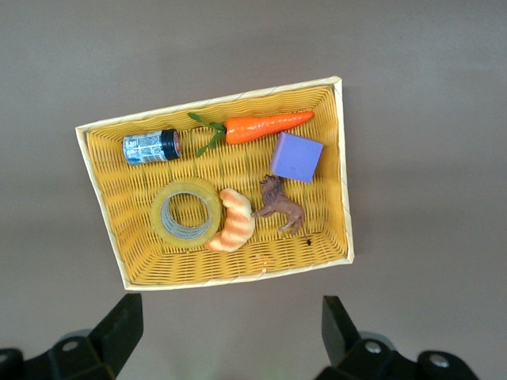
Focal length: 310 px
[request] If a robot planned a grasp for the tape assuming it was the size of the yellow basket at (152, 264), would it overestimate or underestimate the object's width?
[reply] overestimate
[request] If your backpack had only a little room left, which would be easier to squeeze in: the tape or the yellow basket at (152, 264)?
[reply] the tape
[request] Where would the yellow basket at (152, 264) land, top or bottom, once the image is given a quarter-turn counterclockwise?
[reply] bottom
[request] If the yellow basket at (152, 264) is the target, which direction of camera turn would worsen the aim, left or right?
[reply] right
